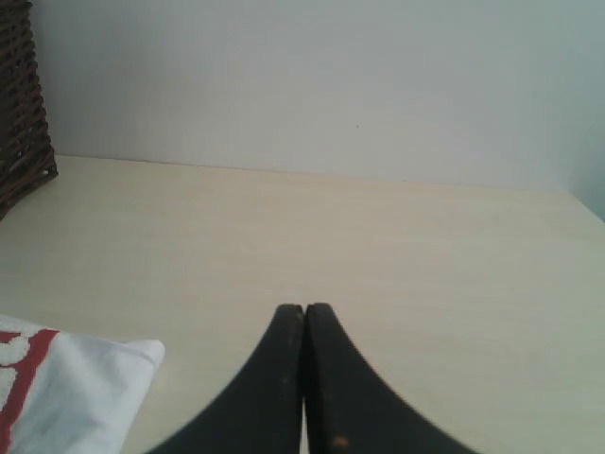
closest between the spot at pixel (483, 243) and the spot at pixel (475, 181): the spot at pixel (483, 243)
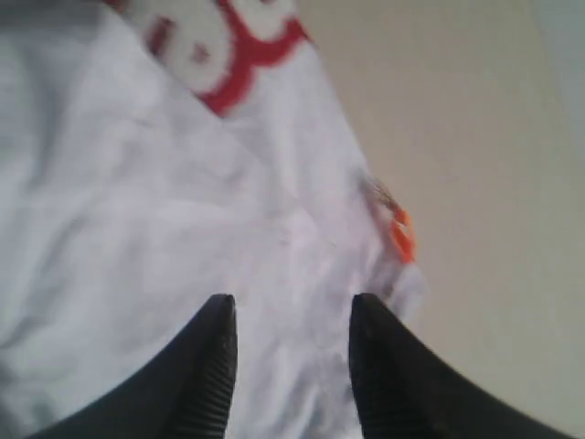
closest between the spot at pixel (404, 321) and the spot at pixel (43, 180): the spot at pixel (43, 180)
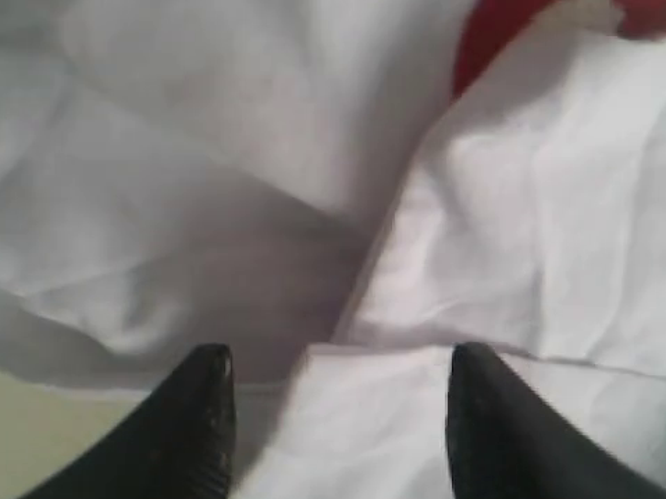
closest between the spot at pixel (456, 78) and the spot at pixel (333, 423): the spot at pixel (456, 78)
